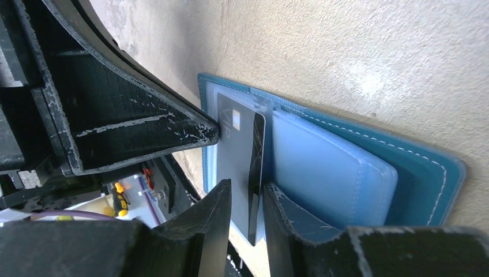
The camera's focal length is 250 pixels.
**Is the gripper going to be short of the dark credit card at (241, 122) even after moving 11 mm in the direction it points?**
yes

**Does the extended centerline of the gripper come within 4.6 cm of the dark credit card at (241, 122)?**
yes

